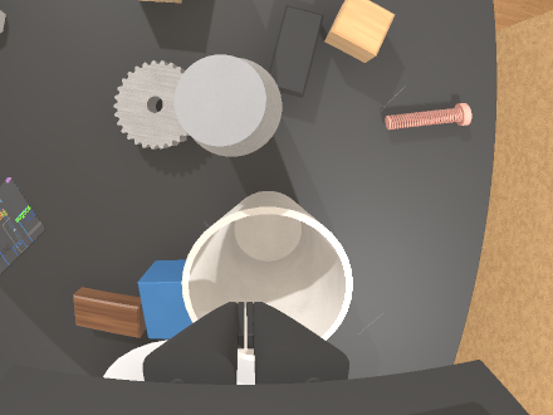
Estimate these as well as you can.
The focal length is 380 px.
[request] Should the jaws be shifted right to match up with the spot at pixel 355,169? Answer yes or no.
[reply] yes
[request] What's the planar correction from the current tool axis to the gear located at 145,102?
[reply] left: 6.3 cm, up: 8.8 cm
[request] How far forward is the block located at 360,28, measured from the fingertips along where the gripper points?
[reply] ~8.0 cm
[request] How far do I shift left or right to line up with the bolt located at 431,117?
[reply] right: 12.5 cm
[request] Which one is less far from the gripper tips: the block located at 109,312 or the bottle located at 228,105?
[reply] the bottle
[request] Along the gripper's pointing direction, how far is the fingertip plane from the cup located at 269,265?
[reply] ~10.1 cm
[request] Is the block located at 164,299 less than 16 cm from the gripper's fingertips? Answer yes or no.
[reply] yes
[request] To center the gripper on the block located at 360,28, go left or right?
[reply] right
